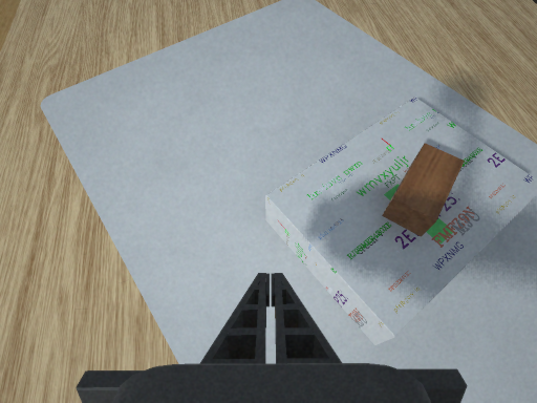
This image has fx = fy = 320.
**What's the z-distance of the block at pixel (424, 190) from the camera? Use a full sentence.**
Along the camera's viewing axis, the block at pixel (424, 190) is 244 millimeters out.

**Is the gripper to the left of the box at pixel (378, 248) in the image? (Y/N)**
Y

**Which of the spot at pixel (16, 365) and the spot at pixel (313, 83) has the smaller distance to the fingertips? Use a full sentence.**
Of the spot at pixel (16, 365) and the spot at pixel (313, 83), the one the claw is nearest to is the spot at pixel (16, 365).

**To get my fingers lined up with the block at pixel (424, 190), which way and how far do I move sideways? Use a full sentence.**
Compared with the fingertips, the block at pixel (424, 190) sits off to the side by 119 millimeters right.

